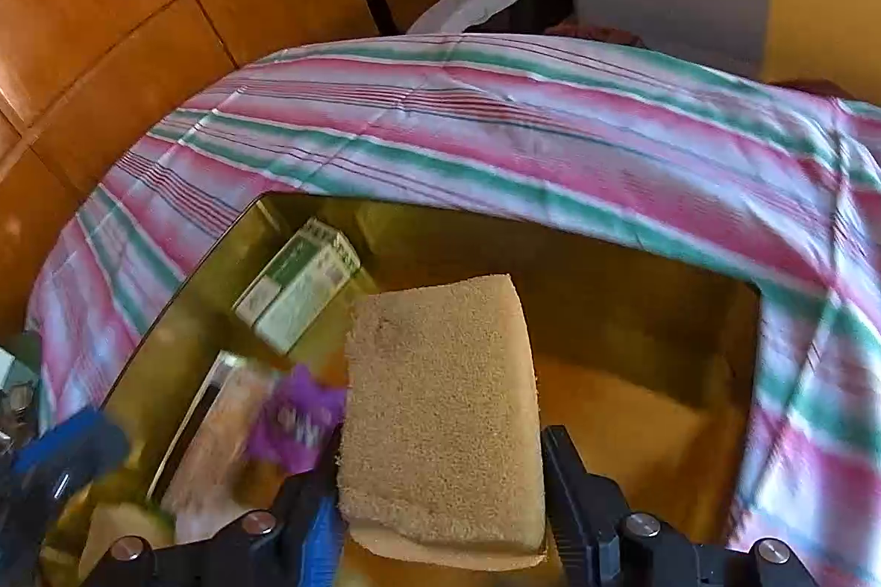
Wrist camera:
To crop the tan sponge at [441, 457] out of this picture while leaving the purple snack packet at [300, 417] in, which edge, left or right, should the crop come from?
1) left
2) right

2

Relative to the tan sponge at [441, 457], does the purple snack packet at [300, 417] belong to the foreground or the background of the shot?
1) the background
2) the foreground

1

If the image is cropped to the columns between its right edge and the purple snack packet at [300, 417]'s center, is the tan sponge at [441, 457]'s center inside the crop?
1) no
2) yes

2

